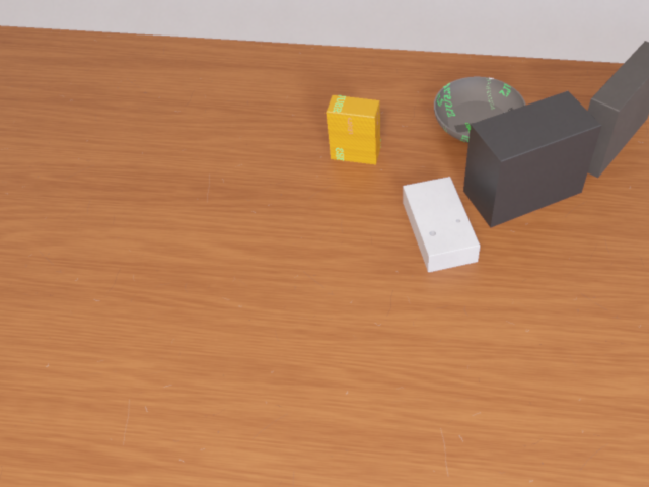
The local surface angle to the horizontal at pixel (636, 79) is 1°.
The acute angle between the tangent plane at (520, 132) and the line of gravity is 90°.
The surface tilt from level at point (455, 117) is 0°.
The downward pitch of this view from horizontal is 51°.
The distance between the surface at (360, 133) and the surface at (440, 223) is 13.3 centimeters.
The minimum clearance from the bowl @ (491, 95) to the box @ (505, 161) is 3.0 centimeters.
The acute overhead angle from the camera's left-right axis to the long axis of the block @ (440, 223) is 79°.
